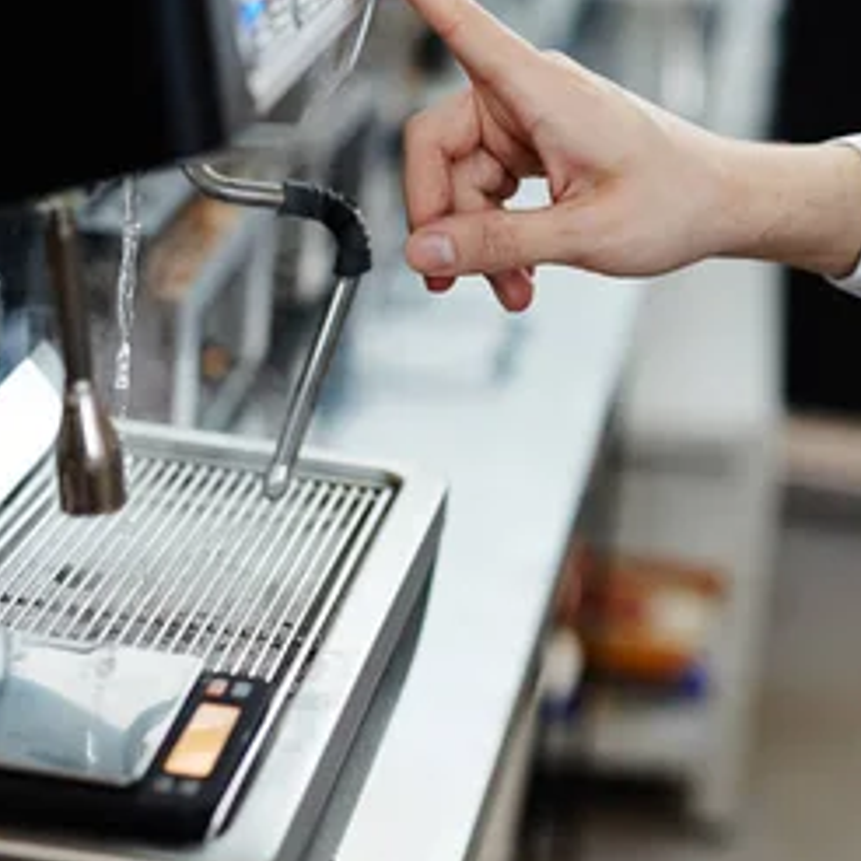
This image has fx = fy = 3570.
Query: Find the distance between the metal drip tray grate seen at (180, 565) and the camera. Use a full sentence.
Result: The photo places the metal drip tray grate seen at (180, 565) at a depth of 4.7 ft.
Query: How far from the metal drip tray grate seen at (180, 565) is the steam wand seen at (337, 299)? Use a full sentence.
Result: The direct distance between the steam wand seen at (337, 299) and the metal drip tray grate seen at (180, 565) works out to 0.4 ft.
